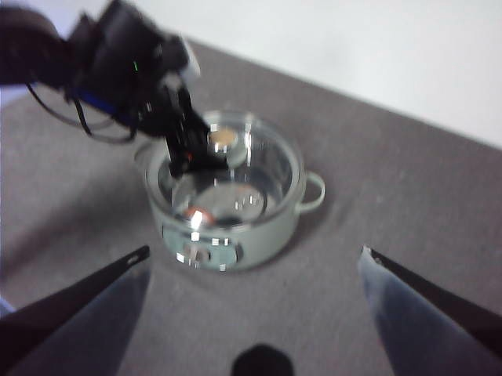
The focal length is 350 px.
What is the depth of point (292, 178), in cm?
53.3
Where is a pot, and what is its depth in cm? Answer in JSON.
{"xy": [202, 225], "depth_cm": 46.5}
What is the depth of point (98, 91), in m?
0.383
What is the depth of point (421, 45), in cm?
71.6
